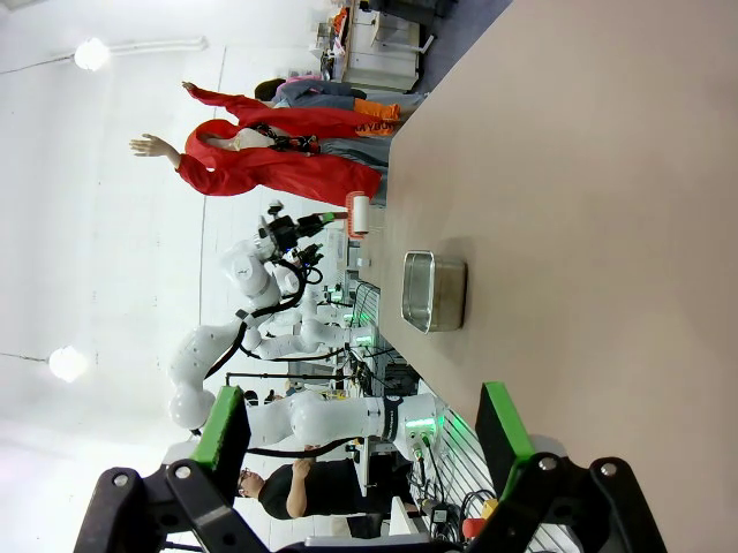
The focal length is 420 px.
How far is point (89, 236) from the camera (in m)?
4.071
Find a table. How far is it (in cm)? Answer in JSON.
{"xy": [577, 172], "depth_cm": 35.3}
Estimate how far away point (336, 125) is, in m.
1.872
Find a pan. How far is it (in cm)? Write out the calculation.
Location: (434, 290)
Edges: (431, 332), (436, 254)
Size in pixels = √((436 - 431)² + (332 - 254)²) = 78 px
Real size ≈ 11.6 cm
Depth = focal length · real size / size in pixels = 420 · 11.6 / 78 = 62.5 cm
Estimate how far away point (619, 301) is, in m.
0.294
